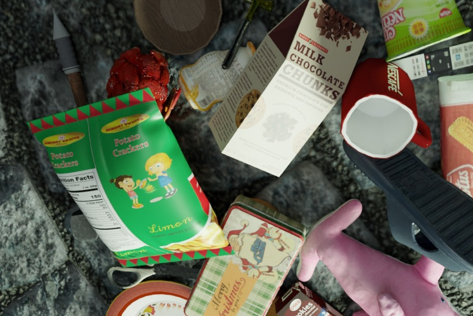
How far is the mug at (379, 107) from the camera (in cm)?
72.0
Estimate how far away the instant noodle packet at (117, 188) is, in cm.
77.9
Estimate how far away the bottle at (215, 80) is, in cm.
76.8
